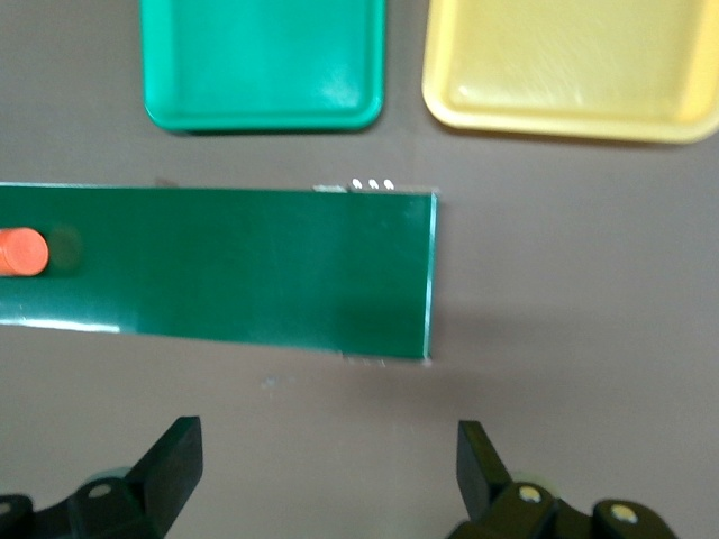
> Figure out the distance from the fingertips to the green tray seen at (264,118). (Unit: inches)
14.3
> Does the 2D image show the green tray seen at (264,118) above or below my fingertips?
above
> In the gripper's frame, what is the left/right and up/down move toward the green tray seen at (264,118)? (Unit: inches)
left 3.4 / up 7.2
